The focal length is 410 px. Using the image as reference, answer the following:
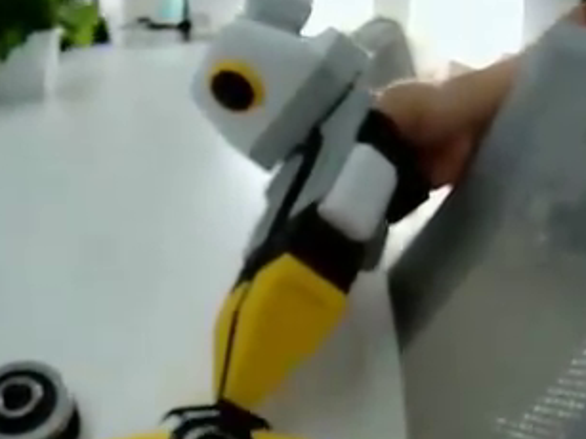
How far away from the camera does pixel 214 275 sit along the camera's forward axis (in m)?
0.226

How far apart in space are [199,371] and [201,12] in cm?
530.8

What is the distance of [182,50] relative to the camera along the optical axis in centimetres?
138.1

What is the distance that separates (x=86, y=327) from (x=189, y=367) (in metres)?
0.057

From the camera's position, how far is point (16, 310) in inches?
6.80

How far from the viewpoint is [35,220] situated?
0.829 ft

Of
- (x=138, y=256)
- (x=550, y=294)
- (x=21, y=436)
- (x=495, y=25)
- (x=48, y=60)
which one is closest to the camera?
(x=21, y=436)

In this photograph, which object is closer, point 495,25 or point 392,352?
point 392,352

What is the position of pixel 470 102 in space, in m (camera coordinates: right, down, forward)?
(0.107, -0.068, 0.216)

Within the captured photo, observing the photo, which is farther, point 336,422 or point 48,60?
point 48,60

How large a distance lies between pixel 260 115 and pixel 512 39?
4985 mm

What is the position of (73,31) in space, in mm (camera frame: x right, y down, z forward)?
(-400, -376, 641)

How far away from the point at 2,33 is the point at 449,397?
2.567 feet

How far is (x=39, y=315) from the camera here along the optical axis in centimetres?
17.3

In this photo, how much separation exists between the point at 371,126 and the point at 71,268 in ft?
0.596

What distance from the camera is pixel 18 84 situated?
60.7cm

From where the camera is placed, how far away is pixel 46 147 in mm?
392

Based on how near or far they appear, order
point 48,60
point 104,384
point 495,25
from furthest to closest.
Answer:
point 495,25 → point 48,60 → point 104,384

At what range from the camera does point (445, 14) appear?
4.264 meters

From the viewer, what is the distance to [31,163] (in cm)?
34.7

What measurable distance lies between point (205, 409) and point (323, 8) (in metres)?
5.169

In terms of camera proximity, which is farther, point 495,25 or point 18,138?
point 495,25

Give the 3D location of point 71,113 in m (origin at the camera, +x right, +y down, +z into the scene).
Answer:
(-0.320, -0.165, 0.525)
